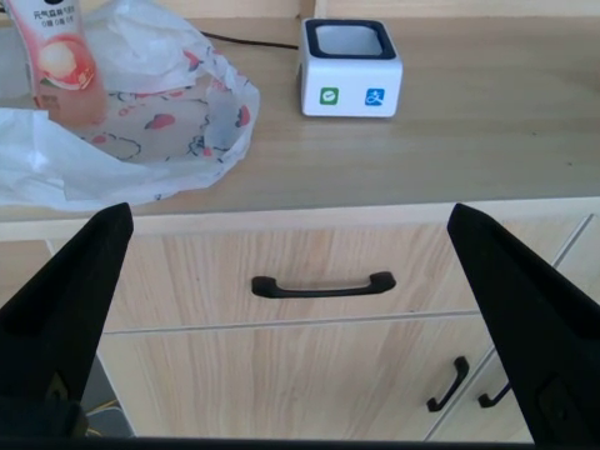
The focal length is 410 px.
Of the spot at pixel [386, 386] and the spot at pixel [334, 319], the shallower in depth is the spot at pixel [334, 319].
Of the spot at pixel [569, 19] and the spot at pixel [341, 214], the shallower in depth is the spot at pixel [341, 214].
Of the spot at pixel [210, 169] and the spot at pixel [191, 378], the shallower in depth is the spot at pixel [210, 169].
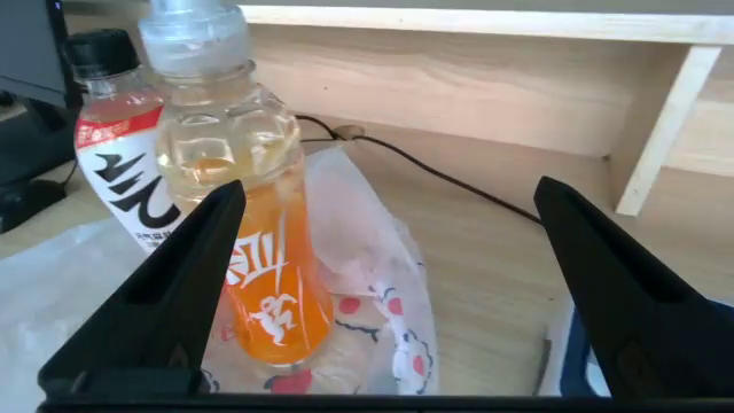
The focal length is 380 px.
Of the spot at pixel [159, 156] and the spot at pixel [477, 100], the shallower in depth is the spot at pixel [159, 156].
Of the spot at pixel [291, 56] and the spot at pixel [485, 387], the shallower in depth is the spot at pixel [485, 387].
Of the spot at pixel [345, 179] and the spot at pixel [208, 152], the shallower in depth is the spot at pixel [208, 152].
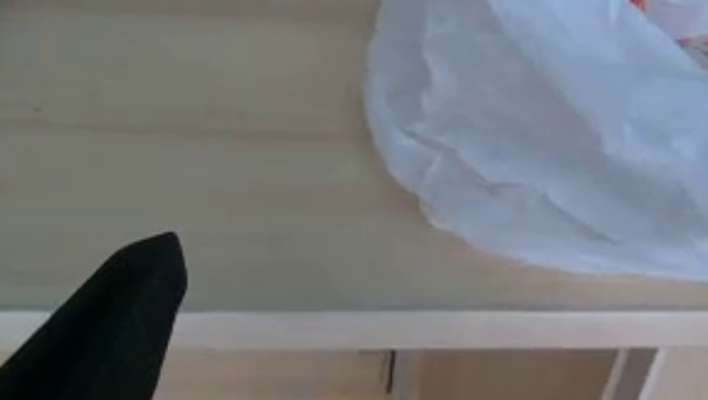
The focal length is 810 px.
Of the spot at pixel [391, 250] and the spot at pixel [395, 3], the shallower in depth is the spot at pixel [391, 250].
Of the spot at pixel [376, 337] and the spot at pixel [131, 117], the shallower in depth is the spot at pixel [376, 337].
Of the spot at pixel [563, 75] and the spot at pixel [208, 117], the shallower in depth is the spot at pixel [563, 75].
